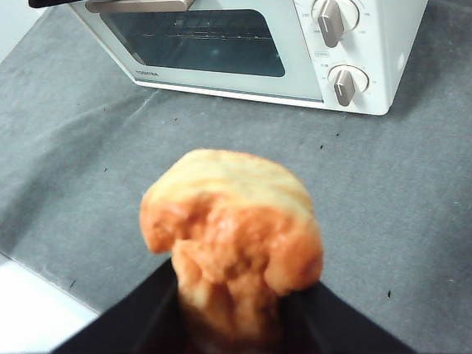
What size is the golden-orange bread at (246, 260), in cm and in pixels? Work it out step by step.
Actual size ~ 5.1 cm
Edges: (196, 150), (280, 334)
Size in pixels = sqrt((280 - 196)**2 + (334 - 150)**2) = 202 px
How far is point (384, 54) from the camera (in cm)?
30.5
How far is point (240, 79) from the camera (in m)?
0.436
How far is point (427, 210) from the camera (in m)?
0.336
